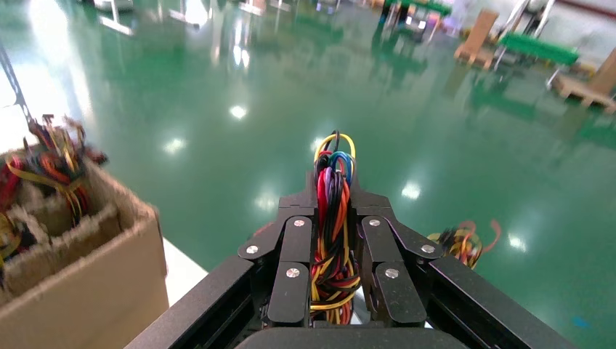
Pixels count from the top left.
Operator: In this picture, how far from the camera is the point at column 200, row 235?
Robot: 1.60 meters or so.
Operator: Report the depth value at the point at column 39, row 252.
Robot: It's roughly 0.38 meters from the lens.
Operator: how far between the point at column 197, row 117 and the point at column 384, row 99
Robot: That's roughly 2.02 meters.
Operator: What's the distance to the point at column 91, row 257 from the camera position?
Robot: 0.37 meters from the camera.
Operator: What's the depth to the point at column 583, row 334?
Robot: Depth: 1.63 meters.
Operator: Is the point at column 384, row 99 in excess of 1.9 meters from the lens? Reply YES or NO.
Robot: YES
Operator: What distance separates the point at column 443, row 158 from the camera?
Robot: About 2.75 meters from the camera.
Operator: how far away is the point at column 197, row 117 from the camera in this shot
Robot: Maybe 2.42 meters.
